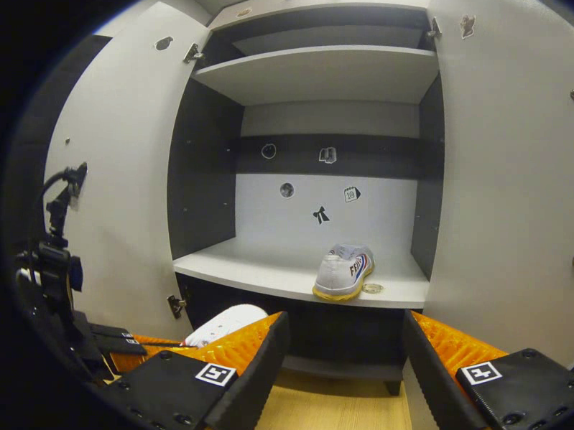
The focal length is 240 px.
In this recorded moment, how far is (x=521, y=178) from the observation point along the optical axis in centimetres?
9.8

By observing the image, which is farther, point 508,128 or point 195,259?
point 195,259

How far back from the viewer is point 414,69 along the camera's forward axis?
0.943ft

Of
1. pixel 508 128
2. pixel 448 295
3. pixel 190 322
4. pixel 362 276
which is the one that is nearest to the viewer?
pixel 508 128

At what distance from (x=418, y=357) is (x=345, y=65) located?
0.474 metres

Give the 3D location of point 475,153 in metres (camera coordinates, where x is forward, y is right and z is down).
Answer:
(0.164, 0.183, -0.074)

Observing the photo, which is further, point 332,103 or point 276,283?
point 332,103

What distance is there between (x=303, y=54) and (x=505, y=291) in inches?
18.18

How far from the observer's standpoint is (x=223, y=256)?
48.8 centimetres

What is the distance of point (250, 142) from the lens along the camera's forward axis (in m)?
0.612

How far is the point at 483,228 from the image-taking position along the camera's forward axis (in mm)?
150

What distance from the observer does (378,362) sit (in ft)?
1.088

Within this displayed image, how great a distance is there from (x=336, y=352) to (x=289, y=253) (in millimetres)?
269

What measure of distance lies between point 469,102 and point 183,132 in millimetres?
485

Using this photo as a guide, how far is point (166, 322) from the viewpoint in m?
0.370

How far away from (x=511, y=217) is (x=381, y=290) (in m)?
0.244

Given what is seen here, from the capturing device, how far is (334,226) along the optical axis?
0.564 m

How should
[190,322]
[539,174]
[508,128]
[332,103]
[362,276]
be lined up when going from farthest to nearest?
[332,103], [190,322], [362,276], [508,128], [539,174]

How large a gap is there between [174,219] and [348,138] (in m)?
0.448

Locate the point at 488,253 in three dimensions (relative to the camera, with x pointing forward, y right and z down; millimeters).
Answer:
(138, 169, 39)

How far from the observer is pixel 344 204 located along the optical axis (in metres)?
0.548

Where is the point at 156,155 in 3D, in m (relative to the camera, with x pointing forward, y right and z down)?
(0.354, -0.245, -0.118)

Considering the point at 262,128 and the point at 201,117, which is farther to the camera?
the point at 262,128
